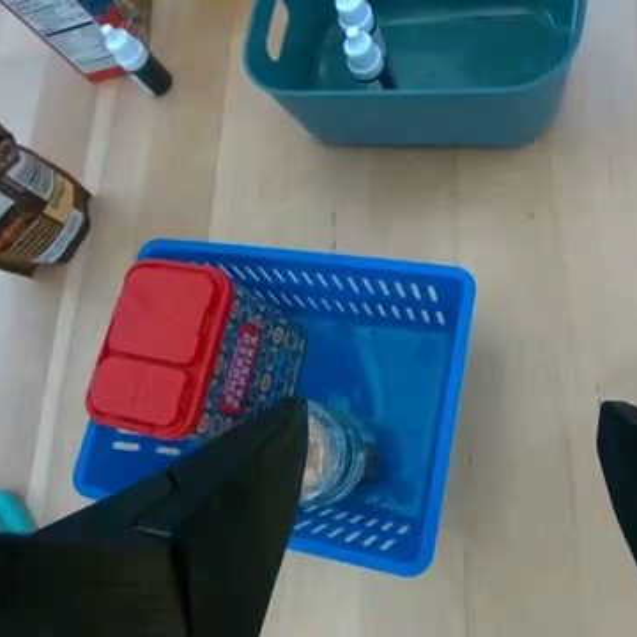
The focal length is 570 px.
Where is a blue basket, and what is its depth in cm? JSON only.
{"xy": [383, 310], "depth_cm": 26.4}
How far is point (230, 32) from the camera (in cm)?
35.7
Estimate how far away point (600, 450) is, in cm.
10.6
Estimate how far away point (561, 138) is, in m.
0.29
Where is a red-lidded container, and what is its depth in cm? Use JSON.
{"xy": [190, 321], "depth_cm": 21.1}
